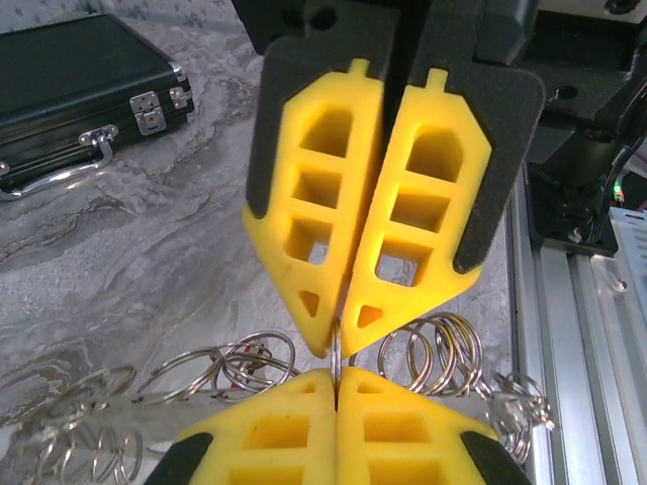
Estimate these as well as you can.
> Looking at this photo, what's the depth of the spot at pixel (20, 375) in centimeters? Just the number.
25.2
> Estimate the camera's range to the spot at pixel (602, 379). In centimeters, please. Just the number.
26.5
> Along the viewing direction, how far away is the spot at pixel (318, 116) in centimeters? Just the number.
8.5
> Distance between the spot at pixel (98, 166) and the spot at pixel (151, 425) please
In centimeters, please. Just the number.
26.7
